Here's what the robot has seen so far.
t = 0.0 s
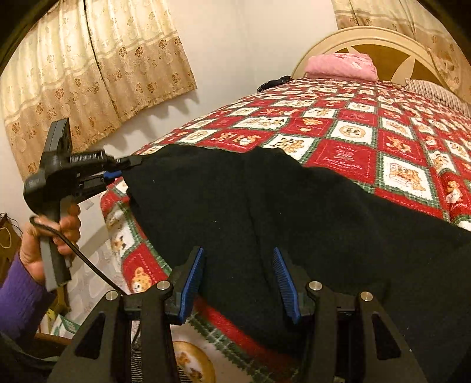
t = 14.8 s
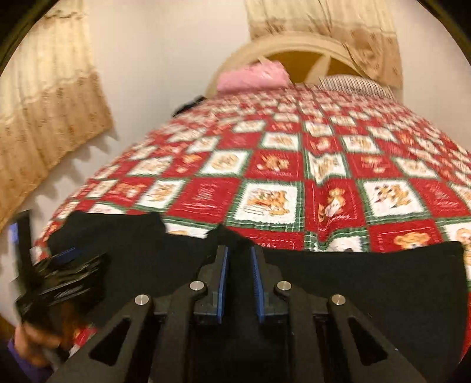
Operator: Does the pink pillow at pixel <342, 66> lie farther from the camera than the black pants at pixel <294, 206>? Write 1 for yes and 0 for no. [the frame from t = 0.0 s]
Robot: 1
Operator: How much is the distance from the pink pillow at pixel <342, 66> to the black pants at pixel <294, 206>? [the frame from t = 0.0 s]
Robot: The distance is about 141.6 centimeters.
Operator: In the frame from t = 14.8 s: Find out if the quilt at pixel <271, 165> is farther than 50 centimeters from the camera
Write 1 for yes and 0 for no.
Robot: 0
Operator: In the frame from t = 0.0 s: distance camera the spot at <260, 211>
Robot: Roughly 14.9 centimeters from the viewpoint.
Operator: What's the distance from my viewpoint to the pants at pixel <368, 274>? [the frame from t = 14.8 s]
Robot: Somewhere near 10.5 centimeters.
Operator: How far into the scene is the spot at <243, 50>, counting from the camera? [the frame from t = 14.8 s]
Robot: 128.3 centimeters.
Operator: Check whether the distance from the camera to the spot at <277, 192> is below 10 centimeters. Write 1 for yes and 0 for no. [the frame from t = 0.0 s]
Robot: 0
